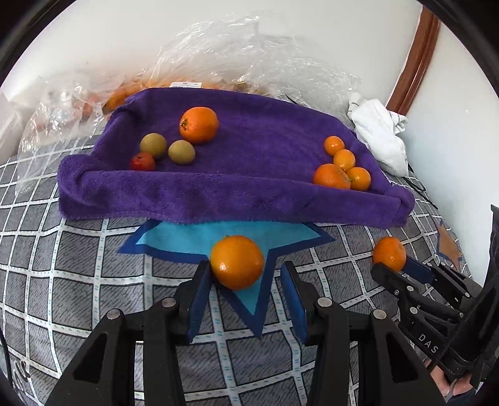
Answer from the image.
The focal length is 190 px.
Quick check: width of the small round orange?
A) 0.9 centimetres
B) 0.5 centimetres
C) 3.1 centimetres
D) 1.6 centimetres
C
Find the depth of the small round orange.
A) 17.7 centimetres
B) 10.5 centimetres
B
